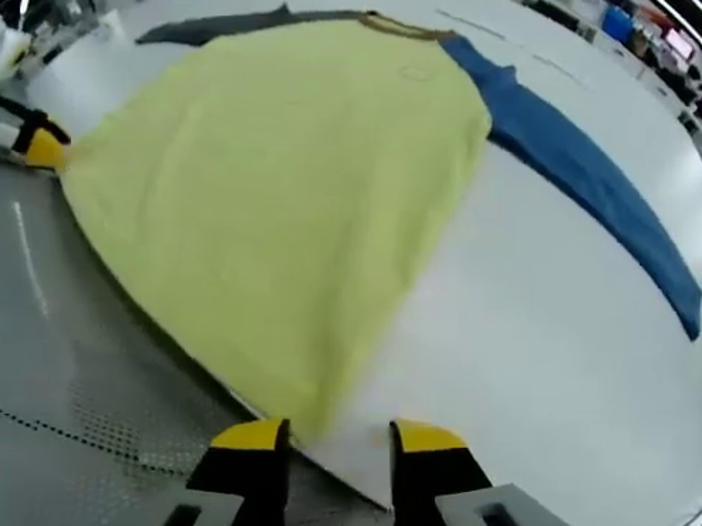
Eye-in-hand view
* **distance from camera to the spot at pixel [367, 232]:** 16 centimeters
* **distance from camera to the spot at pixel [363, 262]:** 15 centimeters
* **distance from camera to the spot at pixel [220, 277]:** 15 centimeters
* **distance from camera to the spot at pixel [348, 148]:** 19 centimeters
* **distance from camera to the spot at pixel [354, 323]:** 13 centimeters
